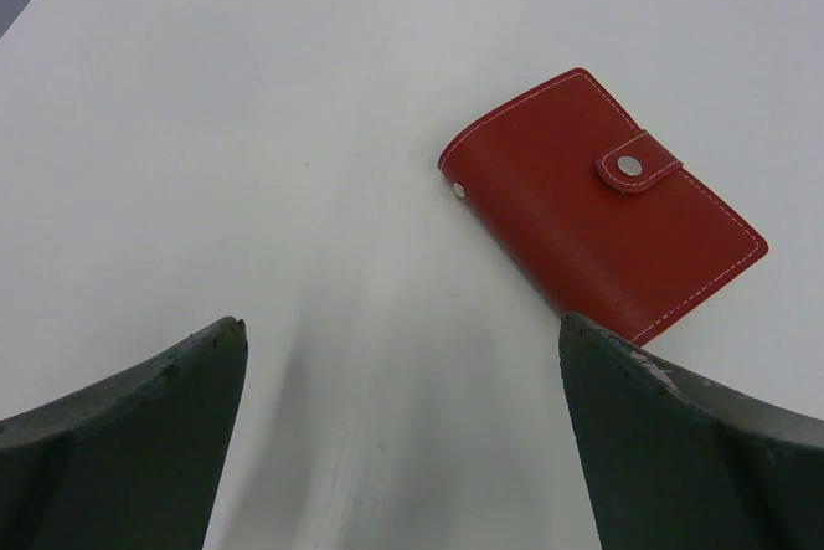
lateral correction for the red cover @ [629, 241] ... Right
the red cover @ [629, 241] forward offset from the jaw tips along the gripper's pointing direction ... 4.4 cm
